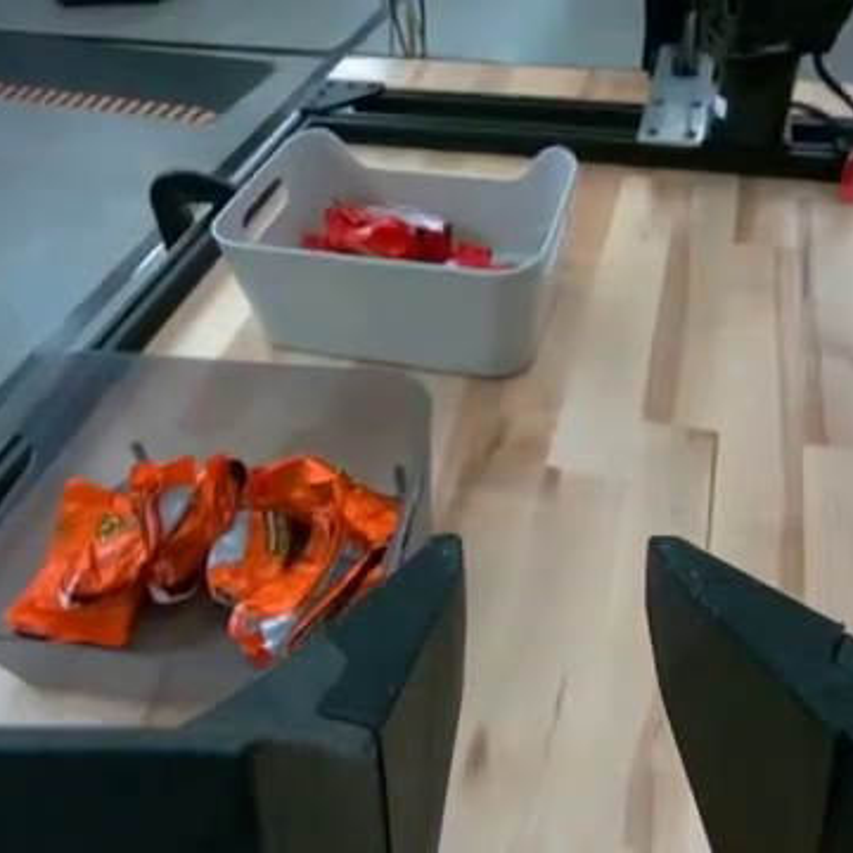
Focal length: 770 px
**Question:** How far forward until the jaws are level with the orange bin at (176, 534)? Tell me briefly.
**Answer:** Still 21.2 centimetres.

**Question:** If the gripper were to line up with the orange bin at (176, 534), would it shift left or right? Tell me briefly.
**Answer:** It's left for the orange bin at (176, 534).

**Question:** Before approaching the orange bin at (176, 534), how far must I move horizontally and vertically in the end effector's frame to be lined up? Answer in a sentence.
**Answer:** Move the gripper 15.1 centimetres to the left and 10.5 centimetres down.

